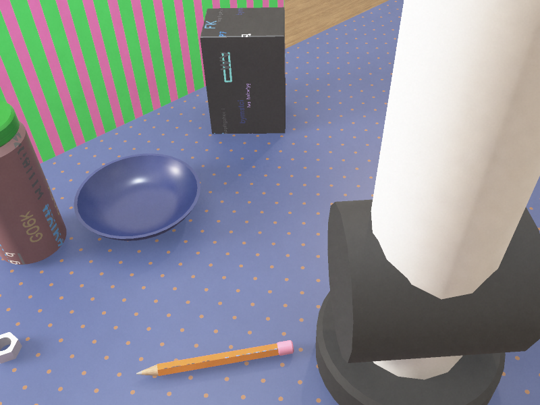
How far is the pencil at (219, 359) from me, looking through this camera?
1) 865 millimeters 2) 414 millimeters

2

Could you tell me how far apart the bowl at (137, 196) and the box at (245, 69) really are?
1) 113 millimeters 2) 171 millimeters

2

Which is nearer to the camera, would you say: the bowl at (137, 196) or pixel (370, 306)?
1) pixel (370, 306) 2) the bowl at (137, 196)

1

What's the camera depth reading for pixel (509, 16)?
1) 188 millimeters 2) 86 millimeters 3) 39 millimeters

1

Relative to the camera, is pixel (408, 69) farther off than the box at (245, 69)?
1) No 2) Yes

1

need distance pixel (370, 306) to the pencil at (219, 359)
1) 101 millimeters 2) 238 millimeters 3) 155 millimeters

3

Pixel (383, 67) closer than 400 millimeters to the lens?
1) No 2) Yes

1

Determine whether pixel (22, 140) is positioned at a distance of less than 900 millimeters from the camera.
1) Yes 2) No

1

